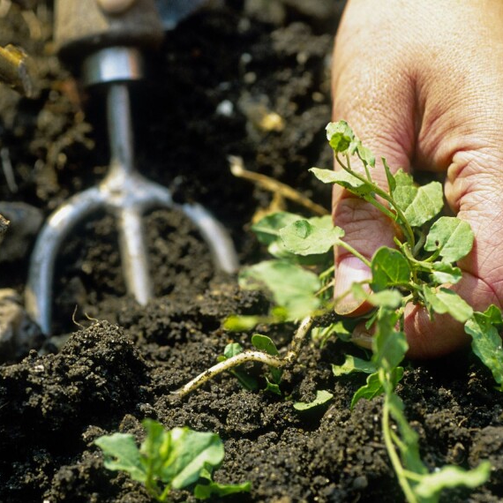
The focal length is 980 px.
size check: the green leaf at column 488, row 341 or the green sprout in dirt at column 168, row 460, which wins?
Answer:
The green sprout in dirt comes out bigger.
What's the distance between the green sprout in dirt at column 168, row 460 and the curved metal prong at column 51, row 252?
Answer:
I'd say 15.8 centimeters.
